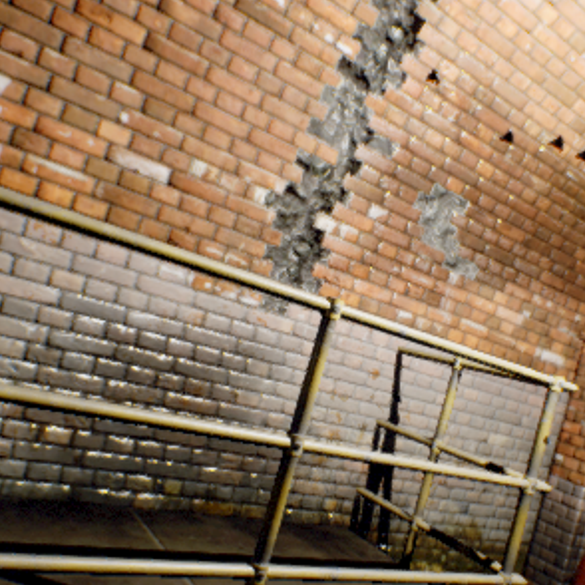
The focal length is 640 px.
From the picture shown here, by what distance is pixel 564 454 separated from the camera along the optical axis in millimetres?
4845

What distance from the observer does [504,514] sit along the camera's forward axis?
478 centimetres

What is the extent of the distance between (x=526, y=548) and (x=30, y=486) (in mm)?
3799

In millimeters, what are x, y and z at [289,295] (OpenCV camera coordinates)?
(3, 17, 2184)

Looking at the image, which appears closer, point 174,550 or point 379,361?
point 174,550

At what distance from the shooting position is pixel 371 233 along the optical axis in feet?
13.0

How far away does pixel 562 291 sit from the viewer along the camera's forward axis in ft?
15.7

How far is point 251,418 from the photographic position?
12.2 feet

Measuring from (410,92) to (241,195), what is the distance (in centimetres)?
118

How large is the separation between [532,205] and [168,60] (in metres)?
2.62

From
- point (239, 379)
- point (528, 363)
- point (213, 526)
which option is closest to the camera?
point (213, 526)

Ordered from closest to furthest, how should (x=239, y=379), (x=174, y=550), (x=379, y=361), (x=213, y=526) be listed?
(x=174, y=550)
(x=213, y=526)
(x=239, y=379)
(x=379, y=361)

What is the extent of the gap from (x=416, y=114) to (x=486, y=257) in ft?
3.85

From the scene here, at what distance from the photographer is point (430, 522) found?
174 inches

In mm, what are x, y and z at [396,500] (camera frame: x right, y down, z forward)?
(736, 1447, 4261)

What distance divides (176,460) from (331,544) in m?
1.02

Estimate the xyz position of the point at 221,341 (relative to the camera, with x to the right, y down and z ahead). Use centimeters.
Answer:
(-37, 28, 360)

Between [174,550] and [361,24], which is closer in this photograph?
[174,550]

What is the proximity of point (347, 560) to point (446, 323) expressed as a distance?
1.74 m

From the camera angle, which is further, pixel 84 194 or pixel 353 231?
pixel 353 231

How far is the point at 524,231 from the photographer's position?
14.7ft

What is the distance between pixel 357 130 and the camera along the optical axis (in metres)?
3.75

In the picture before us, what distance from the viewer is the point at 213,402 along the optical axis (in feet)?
11.8
